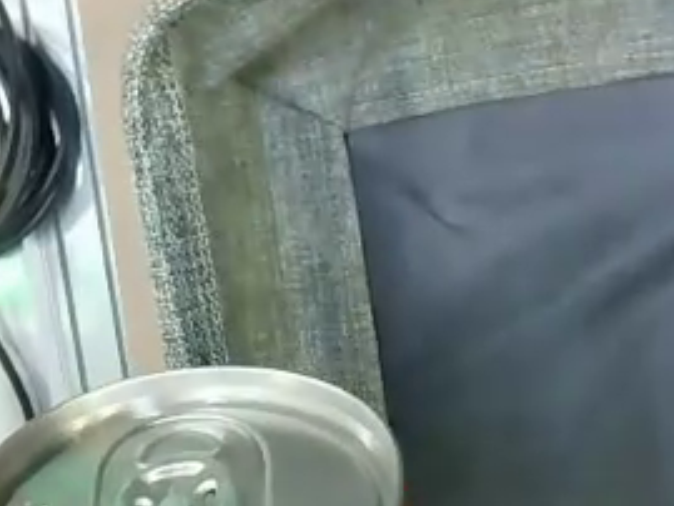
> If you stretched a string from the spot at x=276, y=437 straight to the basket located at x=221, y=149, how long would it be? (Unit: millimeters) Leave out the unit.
162
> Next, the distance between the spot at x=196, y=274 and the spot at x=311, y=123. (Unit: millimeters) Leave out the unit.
70
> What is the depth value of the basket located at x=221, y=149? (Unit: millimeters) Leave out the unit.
264
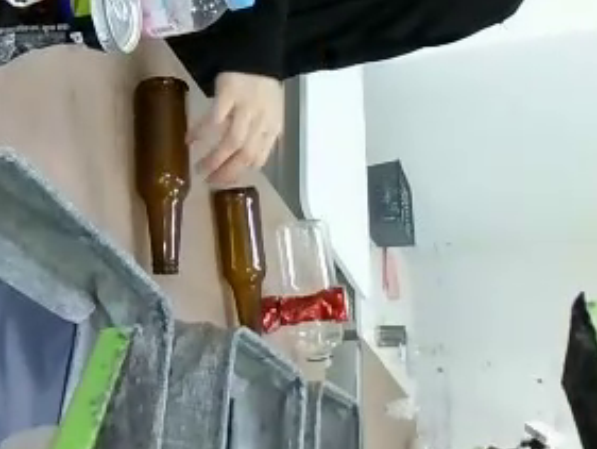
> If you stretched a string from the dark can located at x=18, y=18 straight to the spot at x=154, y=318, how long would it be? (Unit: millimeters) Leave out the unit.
271
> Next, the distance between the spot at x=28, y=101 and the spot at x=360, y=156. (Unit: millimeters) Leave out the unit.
1454
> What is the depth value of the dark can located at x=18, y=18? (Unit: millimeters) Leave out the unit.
450
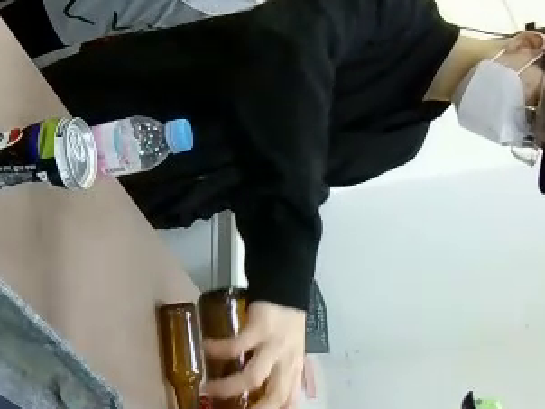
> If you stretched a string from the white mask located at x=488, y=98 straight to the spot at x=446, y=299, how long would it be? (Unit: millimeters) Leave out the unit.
2556
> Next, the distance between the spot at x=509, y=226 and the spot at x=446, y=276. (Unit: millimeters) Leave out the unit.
466
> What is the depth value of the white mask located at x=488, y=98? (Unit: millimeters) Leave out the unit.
899
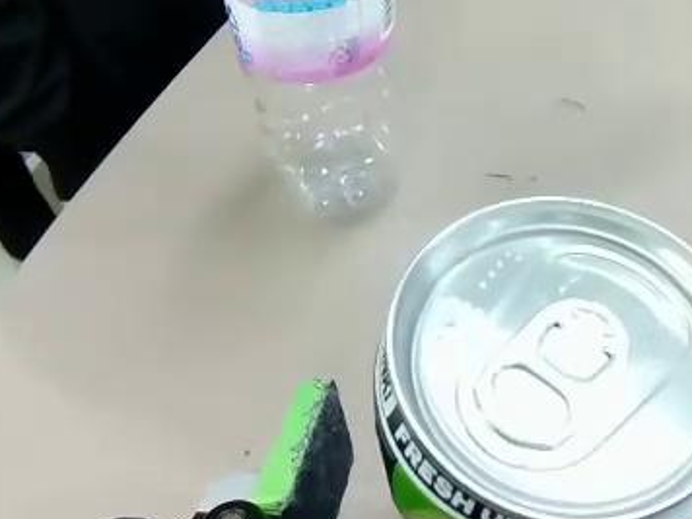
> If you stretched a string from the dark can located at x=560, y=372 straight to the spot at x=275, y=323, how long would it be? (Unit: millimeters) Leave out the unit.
170
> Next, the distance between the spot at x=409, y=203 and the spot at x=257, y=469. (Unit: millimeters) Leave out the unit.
121
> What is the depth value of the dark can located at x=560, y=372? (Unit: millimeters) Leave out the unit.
93
